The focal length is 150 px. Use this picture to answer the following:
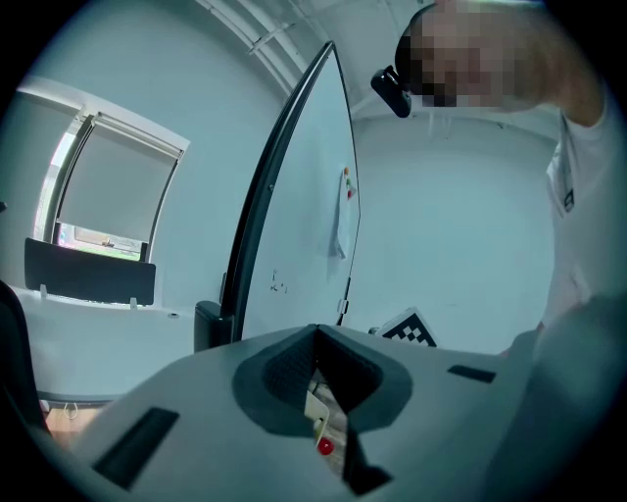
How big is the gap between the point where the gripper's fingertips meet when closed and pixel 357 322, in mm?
1338

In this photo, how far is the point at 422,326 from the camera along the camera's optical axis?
0.147 metres

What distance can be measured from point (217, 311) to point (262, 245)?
69 millimetres

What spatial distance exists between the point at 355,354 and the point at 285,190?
0.161 m

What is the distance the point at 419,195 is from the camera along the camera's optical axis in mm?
1271

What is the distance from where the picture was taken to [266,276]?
0.499 ft

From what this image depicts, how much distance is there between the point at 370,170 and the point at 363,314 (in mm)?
1602

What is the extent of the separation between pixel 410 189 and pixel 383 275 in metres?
0.945

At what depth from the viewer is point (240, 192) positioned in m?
1.064

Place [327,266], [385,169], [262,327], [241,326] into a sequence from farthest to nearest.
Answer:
[385,169], [327,266], [262,327], [241,326]

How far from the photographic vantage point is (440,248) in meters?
1.094

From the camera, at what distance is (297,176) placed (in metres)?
0.175

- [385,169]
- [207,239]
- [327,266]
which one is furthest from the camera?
[385,169]

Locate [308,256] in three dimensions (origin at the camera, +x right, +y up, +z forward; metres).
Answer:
(-0.011, -0.009, 0.257)

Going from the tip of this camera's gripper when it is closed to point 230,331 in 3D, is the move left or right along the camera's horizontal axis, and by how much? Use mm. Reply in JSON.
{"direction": "left", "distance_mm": 74}

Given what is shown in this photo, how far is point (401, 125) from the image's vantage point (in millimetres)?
1551

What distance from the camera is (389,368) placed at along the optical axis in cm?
5.0

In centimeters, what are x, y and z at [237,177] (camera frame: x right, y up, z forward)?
(-60.8, 57.9, 102.2)

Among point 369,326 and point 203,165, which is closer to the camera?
point 203,165

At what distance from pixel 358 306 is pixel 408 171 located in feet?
5.091

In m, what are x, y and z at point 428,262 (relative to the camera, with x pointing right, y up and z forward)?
(1.004, -0.098, 1.117)

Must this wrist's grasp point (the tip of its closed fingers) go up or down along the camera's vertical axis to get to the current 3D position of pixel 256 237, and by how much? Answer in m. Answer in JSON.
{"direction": "up", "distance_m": 0.065}

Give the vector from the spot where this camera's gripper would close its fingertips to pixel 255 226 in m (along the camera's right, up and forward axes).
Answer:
(-0.059, 0.074, 0.012)

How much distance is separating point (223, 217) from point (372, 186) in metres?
1.505

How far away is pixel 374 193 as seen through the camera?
4.895 feet

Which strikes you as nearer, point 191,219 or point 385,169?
point 191,219
